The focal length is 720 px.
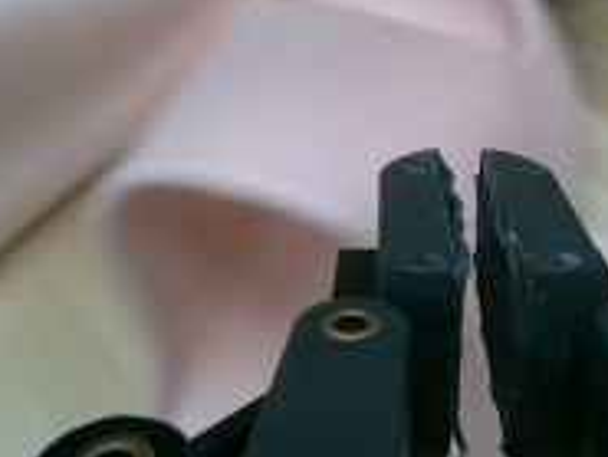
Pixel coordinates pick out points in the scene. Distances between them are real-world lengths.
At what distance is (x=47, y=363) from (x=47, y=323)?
0.01 meters

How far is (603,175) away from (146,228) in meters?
0.12

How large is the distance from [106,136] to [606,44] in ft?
0.55

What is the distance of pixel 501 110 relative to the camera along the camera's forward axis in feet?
0.55

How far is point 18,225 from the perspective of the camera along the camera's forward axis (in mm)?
253

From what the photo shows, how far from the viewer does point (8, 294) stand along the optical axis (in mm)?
248

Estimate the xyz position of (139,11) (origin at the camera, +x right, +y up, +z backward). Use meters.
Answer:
(-0.050, 0.067, -0.225)

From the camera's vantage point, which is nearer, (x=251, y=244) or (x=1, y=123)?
(x=251, y=244)

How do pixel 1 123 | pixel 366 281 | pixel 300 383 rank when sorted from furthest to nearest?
pixel 1 123 > pixel 366 281 > pixel 300 383

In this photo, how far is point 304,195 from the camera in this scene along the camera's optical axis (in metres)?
0.13

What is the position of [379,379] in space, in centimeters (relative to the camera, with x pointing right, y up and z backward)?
(0.7, -1.3, -6.5)

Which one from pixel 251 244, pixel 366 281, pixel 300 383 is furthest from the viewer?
pixel 251 244

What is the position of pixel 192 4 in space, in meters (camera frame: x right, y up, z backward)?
(-0.035, 0.072, -0.232)

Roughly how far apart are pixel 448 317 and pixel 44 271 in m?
0.20

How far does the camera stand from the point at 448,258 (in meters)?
0.08

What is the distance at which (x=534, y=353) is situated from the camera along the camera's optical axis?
0.246 feet

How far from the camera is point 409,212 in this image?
0.09 meters

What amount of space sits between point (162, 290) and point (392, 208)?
118 millimetres

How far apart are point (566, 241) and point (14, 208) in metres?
0.21

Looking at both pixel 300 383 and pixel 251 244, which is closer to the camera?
pixel 300 383

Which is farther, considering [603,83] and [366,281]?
[603,83]

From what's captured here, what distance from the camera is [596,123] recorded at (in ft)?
0.67

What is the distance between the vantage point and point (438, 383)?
3.10 inches
